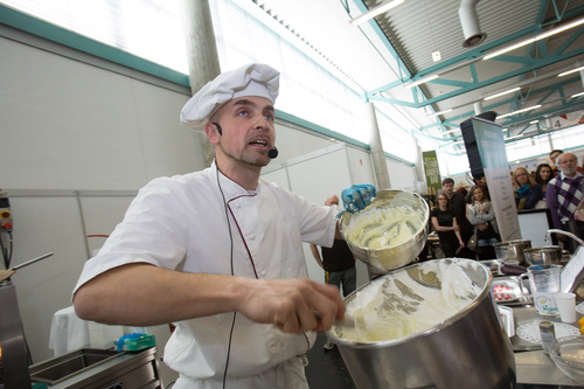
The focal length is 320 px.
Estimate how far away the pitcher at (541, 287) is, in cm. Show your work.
Endpoints: (543, 265), (543, 315)
Actual size ~ 21.2 cm
Apparent size = 315 - 265 = 50 px
Distance = focal length * actual size / apparent size = 320 * 21.2 / 50 = 135.7 cm
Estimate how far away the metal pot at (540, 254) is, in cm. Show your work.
Endpoints: (524, 255), (562, 255)
Actual size ~ 20.2 cm
Apparent size = 562 - 524 = 38 px
Distance = focal length * actual size / apparent size = 320 * 20.2 / 38 = 170.1 cm
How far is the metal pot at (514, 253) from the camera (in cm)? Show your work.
Endpoints: (493, 246), (531, 246)
Actual size ~ 24.2 cm
Apparent size = 531 - 493 = 38 px
Distance = focal length * actual size / apparent size = 320 * 24.2 / 38 = 203.8 cm
